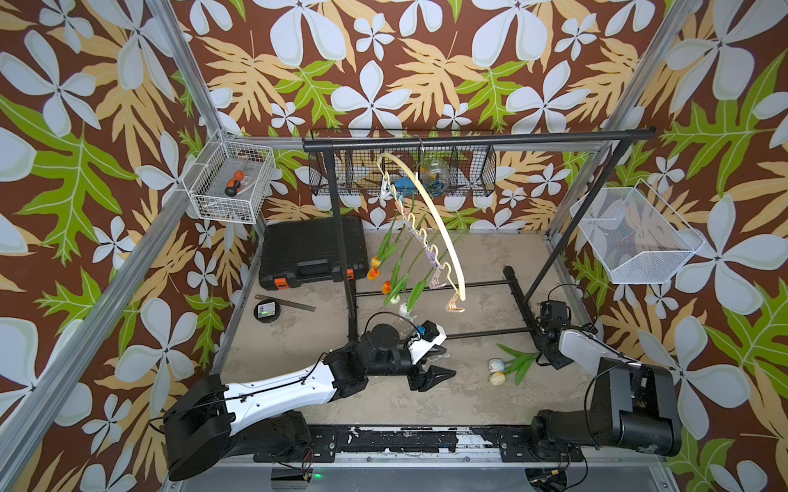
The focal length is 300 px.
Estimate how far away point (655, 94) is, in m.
0.783
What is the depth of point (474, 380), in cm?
86.6
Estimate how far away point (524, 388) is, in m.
0.852
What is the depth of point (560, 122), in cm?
92.0
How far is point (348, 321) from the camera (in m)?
0.965
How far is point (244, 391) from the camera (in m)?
0.460
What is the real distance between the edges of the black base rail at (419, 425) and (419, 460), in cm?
7.7
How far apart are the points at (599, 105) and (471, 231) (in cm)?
58.0
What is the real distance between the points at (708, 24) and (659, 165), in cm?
29.0
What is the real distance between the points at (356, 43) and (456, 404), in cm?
98.3
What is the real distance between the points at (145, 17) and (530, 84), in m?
0.949
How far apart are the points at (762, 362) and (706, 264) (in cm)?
20.0
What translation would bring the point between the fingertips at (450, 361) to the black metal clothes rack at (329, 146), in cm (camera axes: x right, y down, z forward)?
-23.8, -42.1, -18.2
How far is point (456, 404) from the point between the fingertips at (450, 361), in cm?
22.4
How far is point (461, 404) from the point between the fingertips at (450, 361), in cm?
22.5
